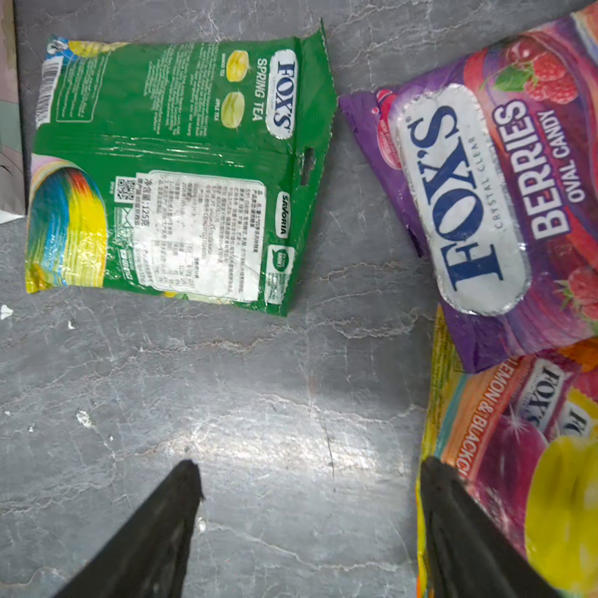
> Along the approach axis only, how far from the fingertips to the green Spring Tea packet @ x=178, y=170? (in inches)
4.4 in.
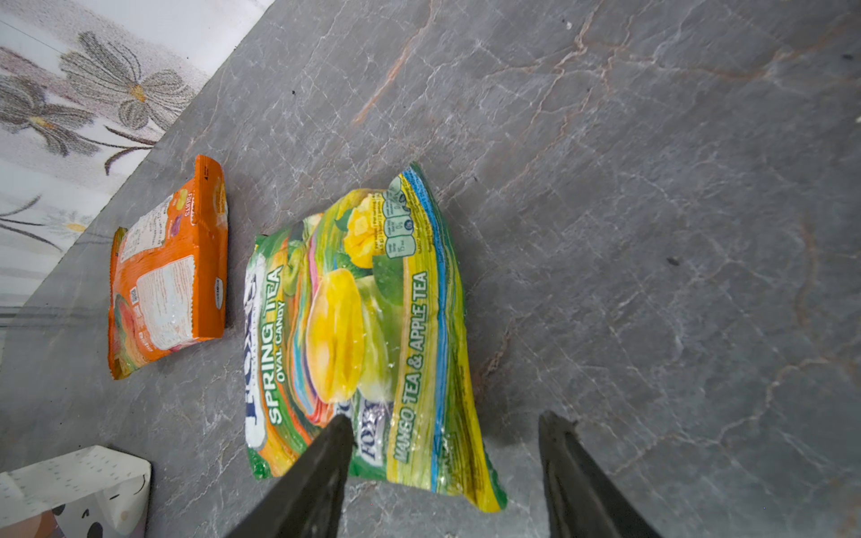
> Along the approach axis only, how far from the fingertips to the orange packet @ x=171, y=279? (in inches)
5.5 in.
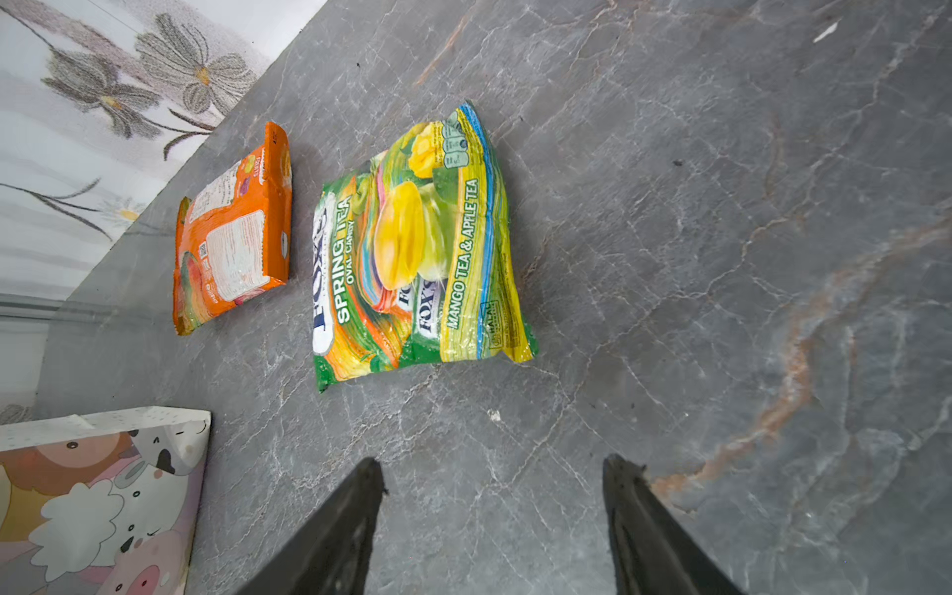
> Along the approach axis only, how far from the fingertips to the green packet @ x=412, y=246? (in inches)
3.7 in.
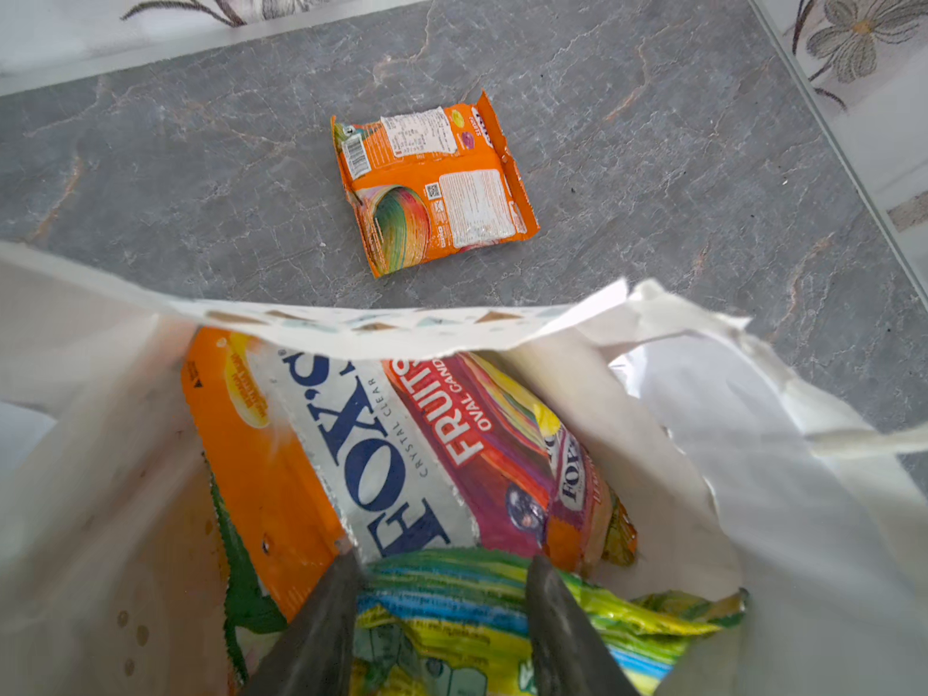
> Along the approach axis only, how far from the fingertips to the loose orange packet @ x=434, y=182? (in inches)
11.4 in.
